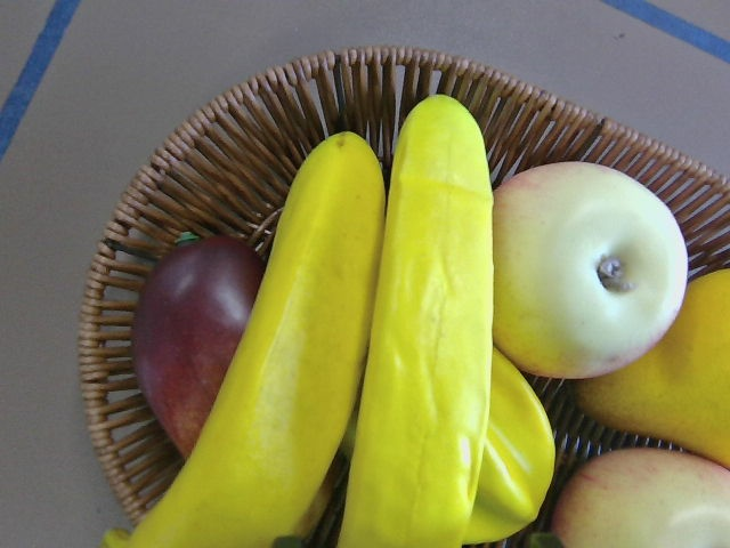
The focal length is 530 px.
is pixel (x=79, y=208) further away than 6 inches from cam Yes
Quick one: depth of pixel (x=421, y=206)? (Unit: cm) 16.4 centimeters
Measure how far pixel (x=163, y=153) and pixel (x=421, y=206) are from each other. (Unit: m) 0.100 meters
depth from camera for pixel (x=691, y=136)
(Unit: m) 0.259 meters
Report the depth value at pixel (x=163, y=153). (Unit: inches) 7.7 inches
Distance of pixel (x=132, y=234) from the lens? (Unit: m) 0.204 meters
